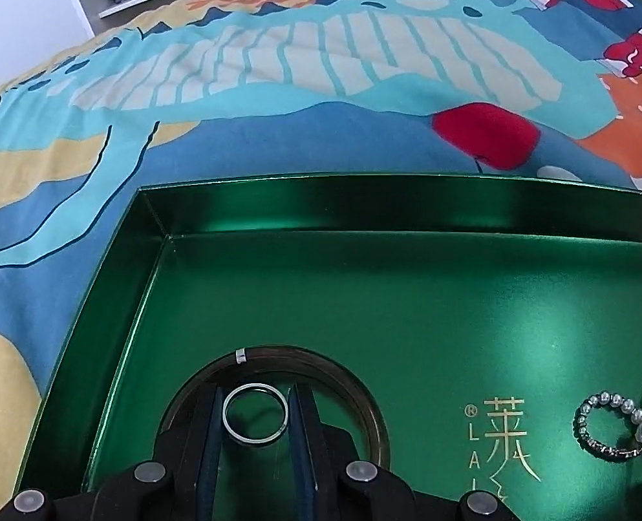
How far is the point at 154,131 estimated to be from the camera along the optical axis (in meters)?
0.247

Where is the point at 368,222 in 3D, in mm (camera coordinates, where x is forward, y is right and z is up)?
(167, 20, 16)

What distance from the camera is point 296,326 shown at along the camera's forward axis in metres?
0.147

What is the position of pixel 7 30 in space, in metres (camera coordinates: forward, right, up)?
(1.266, -1.469, 1.211)

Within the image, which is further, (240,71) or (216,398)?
(240,71)

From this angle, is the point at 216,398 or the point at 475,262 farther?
the point at 475,262

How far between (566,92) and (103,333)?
32.0cm

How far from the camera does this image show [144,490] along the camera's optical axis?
0.207 feet

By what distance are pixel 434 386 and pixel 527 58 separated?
0.296 meters

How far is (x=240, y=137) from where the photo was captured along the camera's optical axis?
0.723ft

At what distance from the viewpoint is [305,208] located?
165mm

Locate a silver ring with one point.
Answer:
[255, 414]

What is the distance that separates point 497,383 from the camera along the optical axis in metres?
0.125

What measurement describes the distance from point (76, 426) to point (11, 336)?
81 millimetres

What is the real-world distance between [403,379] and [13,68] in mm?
2310

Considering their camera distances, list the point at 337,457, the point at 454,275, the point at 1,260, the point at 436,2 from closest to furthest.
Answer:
the point at 337,457 < the point at 454,275 < the point at 1,260 < the point at 436,2

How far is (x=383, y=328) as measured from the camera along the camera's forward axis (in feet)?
0.469

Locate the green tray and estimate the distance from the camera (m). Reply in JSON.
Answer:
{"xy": [376, 231], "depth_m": 0.169}

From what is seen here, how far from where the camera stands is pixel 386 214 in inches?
6.41
